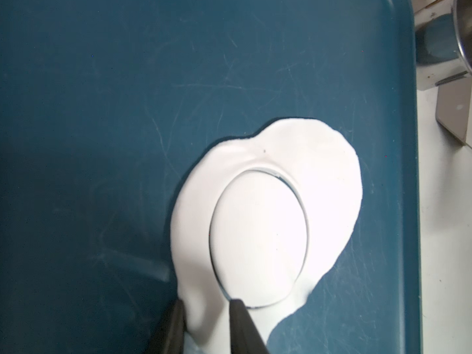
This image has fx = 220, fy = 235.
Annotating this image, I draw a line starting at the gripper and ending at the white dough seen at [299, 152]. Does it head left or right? right
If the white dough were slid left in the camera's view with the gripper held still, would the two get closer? yes
